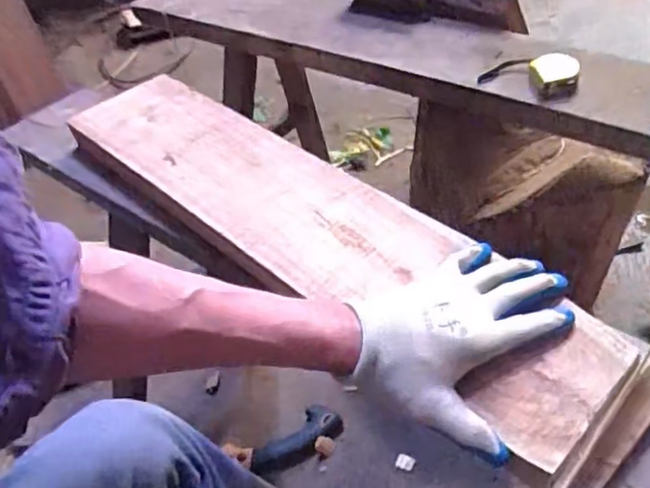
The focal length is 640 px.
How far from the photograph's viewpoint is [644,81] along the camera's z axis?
802mm

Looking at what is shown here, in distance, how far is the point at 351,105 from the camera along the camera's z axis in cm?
158.3

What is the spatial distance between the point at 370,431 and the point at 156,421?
537 mm

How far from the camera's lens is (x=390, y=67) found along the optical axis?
86.3 centimetres

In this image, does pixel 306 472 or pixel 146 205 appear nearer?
pixel 146 205

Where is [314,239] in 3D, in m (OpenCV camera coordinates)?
(-0.008, -0.003, 0.592)

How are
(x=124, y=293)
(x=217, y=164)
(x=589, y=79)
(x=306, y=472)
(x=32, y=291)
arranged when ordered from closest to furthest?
(x=32, y=291), (x=124, y=293), (x=217, y=164), (x=589, y=79), (x=306, y=472)

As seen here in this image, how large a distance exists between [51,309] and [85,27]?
5.860ft

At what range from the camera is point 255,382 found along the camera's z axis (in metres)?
1.125

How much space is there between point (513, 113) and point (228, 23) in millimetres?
464

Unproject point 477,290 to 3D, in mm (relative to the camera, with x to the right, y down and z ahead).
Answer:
(119, 36, 484)

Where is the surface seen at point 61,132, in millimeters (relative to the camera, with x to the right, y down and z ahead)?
(-321, -136, 843)

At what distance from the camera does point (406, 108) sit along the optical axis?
1.562m

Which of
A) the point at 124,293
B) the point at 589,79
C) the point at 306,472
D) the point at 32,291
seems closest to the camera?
the point at 32,291

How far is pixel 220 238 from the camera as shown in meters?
0.608

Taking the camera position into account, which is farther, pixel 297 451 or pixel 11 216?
pixel 297 451

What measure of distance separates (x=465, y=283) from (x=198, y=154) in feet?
1.151

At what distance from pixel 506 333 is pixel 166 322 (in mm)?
238

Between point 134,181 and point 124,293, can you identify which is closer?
point 124,293

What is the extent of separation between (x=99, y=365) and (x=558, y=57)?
65.1 cm

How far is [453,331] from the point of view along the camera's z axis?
44.8cm

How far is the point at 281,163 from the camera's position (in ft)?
2.259

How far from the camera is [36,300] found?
0.316m
